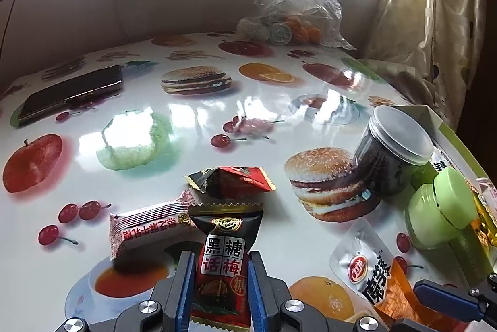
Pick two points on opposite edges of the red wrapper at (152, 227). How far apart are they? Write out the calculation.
Real size ≈ 2.1 cm
Opposite edges: (144, 207), (157, 240)
Size in the image = √((157 − 144)² + (240 − 207)²) = 35 px
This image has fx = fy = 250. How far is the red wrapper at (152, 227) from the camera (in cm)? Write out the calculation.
Depth = focal length × real size / size in the image = 250 × 2.1 / 35 = 15.0 cm
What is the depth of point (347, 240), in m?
0.161
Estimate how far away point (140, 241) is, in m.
0.147
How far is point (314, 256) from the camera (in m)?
0.153
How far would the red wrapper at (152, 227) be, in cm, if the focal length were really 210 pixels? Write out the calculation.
Depth = focal length × real size / size in the image = 210 × 2.1 / 35 = 12.6 cm
